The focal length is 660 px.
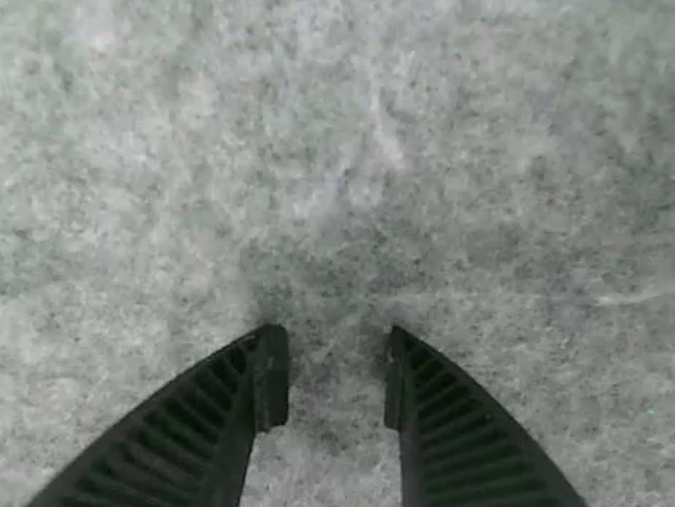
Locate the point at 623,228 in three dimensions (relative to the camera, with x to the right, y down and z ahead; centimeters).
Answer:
(5.7, -0.5, 13.4)

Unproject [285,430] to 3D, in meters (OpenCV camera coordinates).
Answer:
(-0.011, 0.038, 0.145)

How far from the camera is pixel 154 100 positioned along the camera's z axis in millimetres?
124

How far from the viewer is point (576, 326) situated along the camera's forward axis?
0.140m

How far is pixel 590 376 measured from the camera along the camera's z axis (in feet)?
0.471

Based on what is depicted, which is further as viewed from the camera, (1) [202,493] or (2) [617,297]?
(2) [617,297]

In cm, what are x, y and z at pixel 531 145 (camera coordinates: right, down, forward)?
(3.7, -2.1, 12.9)

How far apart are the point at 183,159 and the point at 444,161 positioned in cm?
5.1

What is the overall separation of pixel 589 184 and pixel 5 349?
0.404ft

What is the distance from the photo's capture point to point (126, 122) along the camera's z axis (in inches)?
4.91

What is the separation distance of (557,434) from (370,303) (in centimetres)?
5.1

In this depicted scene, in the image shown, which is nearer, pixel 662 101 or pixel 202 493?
pixel 202 493

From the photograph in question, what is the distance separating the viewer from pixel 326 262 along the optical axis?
13.4 centimetres

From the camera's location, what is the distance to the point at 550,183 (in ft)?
0.429

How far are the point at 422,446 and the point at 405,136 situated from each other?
0.190 ft

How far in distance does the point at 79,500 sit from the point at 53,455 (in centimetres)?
6.9

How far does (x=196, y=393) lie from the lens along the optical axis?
0.353 ft

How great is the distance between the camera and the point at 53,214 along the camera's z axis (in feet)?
0.424

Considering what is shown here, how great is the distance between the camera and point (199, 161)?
0.418 ft
